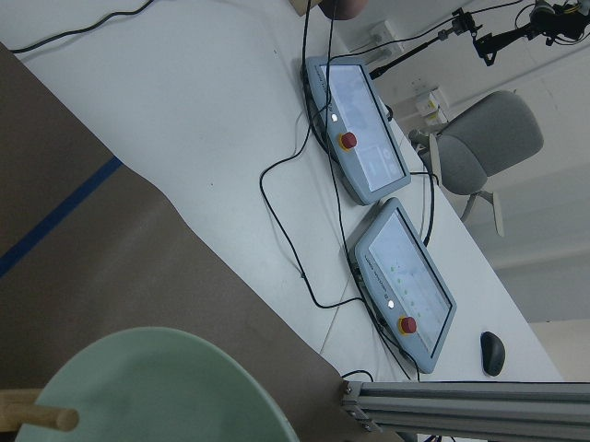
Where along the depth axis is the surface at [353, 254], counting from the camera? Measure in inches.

About 29 in from the camera.

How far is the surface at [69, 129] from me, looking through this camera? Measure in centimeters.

About 37 cm.

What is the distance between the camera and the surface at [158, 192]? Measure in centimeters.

Maybe 40 cm.

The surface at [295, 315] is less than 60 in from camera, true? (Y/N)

Y

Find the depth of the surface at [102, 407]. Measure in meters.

Approximately 0.23 m.

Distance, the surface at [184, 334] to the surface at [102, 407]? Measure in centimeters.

About 6 cm apart.

